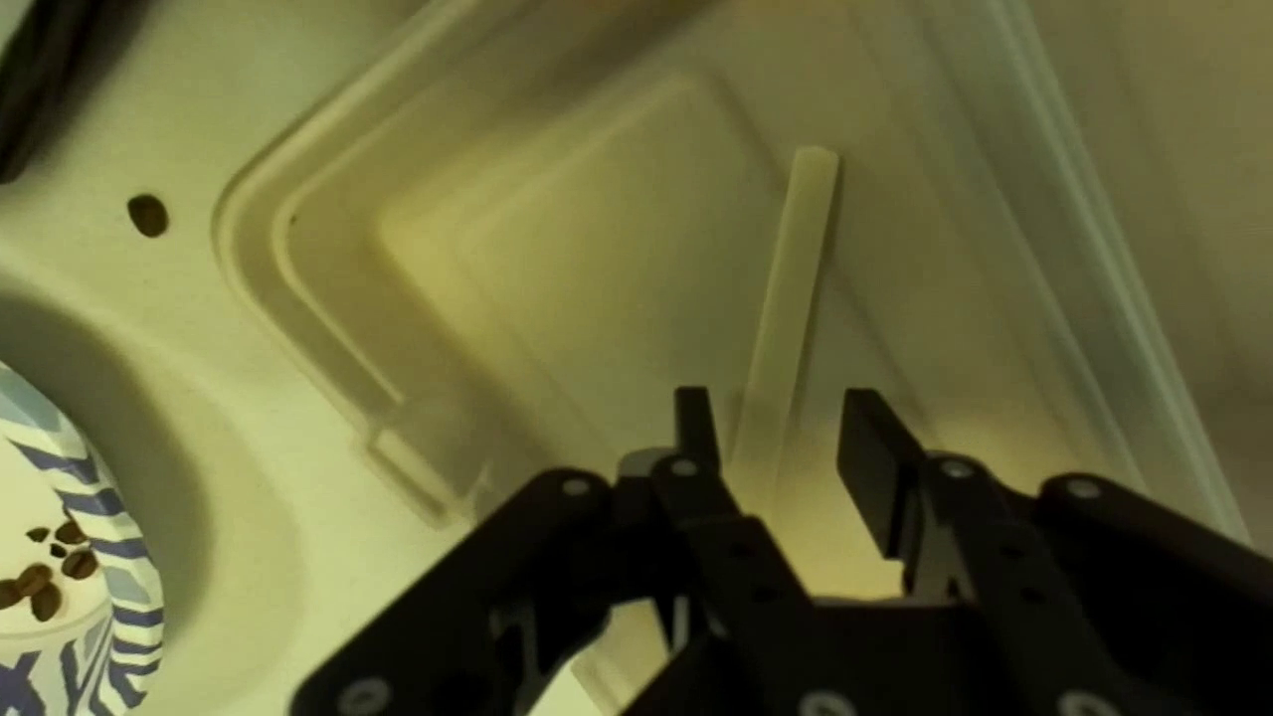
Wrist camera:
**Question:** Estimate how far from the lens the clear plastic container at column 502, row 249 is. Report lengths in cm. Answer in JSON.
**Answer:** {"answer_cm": 18.0}

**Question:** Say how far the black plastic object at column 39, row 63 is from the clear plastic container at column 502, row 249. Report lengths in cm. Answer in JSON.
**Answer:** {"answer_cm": 9.6}

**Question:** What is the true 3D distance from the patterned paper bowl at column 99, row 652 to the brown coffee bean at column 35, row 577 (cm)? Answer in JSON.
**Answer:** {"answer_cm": 3.5}

